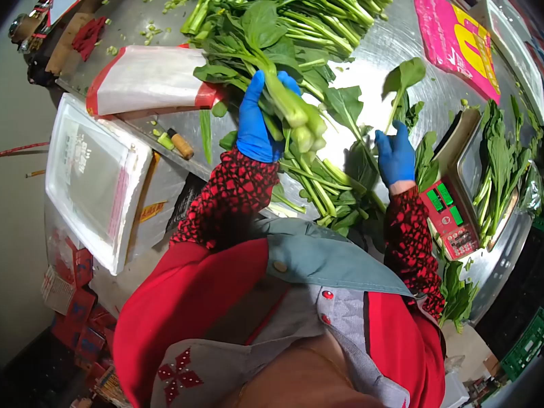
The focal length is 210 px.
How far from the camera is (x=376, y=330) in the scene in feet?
0.53

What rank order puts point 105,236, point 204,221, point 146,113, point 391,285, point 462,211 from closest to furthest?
point 391,285, point 204,221, point 462,211, point 146,113, point 105,236

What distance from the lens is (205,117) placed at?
42.4 cm

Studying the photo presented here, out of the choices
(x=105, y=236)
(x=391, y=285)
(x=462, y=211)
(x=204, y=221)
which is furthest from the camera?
(x=105, y=236)

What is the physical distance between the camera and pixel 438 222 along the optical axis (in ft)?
1.29

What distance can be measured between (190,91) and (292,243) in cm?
37.3

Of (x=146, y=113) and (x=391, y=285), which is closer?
(x=391, y=285)

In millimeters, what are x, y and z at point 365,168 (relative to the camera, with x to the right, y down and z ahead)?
(194, -74, 400)

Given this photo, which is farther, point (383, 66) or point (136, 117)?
point (136, 117)

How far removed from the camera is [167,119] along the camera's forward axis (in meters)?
0.43

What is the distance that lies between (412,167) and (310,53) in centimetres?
31.8

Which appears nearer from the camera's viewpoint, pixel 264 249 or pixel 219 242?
pixel 264 249

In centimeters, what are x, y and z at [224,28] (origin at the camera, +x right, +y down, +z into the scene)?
(-9.8, -36.6, 31.3)

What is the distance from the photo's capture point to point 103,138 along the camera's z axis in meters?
0.43

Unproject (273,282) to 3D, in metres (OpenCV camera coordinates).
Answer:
(0.002, 0.079, 0.199)

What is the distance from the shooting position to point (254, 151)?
0.27 meters

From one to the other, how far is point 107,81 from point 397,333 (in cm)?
70.7

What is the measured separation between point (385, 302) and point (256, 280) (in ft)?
0.48

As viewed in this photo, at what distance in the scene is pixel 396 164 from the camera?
0.28 m

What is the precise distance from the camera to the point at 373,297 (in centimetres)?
19.3

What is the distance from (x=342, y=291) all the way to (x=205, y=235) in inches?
8.05

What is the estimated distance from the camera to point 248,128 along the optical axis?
0.26 m

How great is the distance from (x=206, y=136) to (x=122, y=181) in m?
0.28
